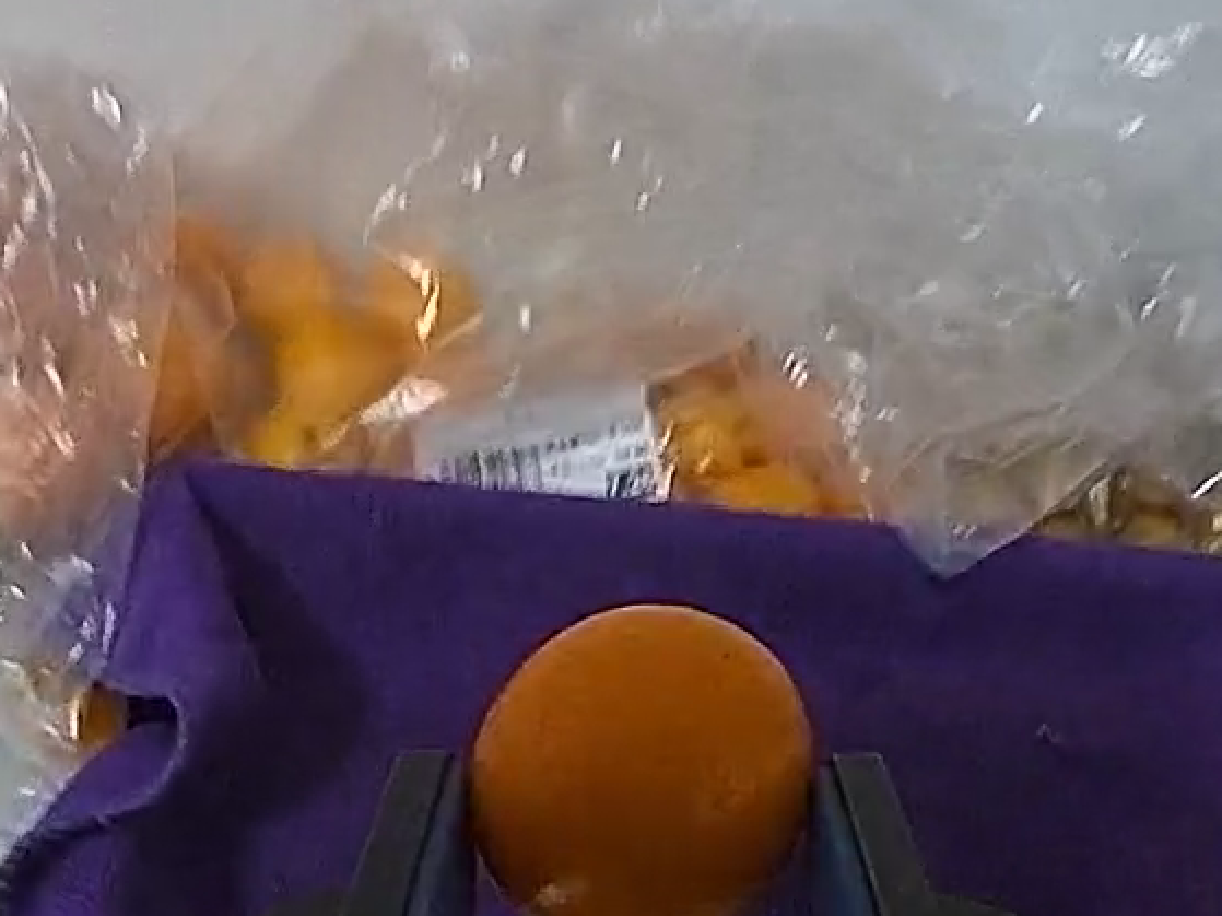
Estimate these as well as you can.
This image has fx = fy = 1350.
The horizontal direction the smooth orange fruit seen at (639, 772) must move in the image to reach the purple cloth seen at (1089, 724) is right.
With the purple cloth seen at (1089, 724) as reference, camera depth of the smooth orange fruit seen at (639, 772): closer.
